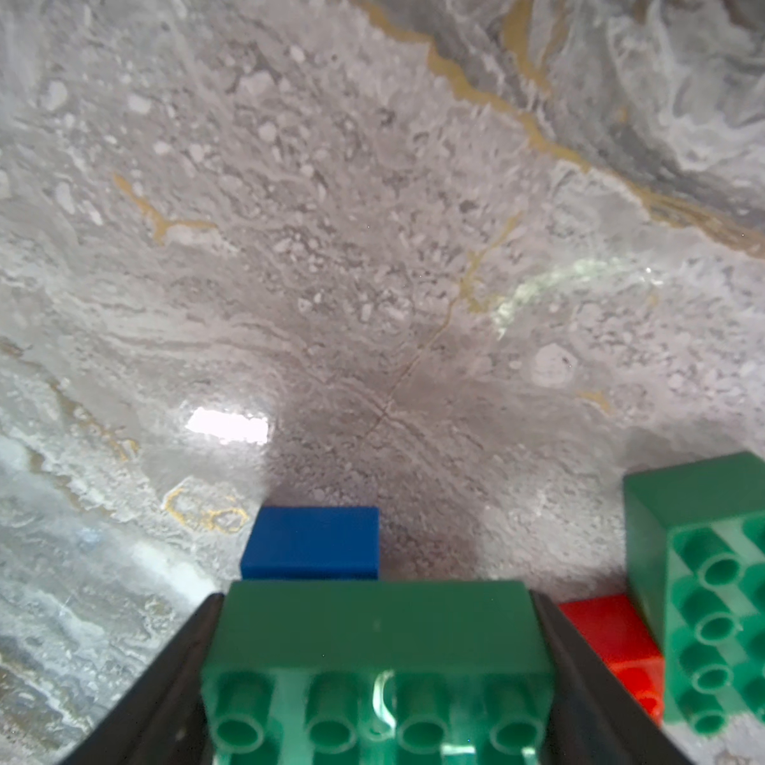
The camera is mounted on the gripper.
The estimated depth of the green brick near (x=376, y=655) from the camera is 7.8cm.
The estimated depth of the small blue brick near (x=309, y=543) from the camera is 10.3cm.
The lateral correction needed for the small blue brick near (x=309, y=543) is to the left.
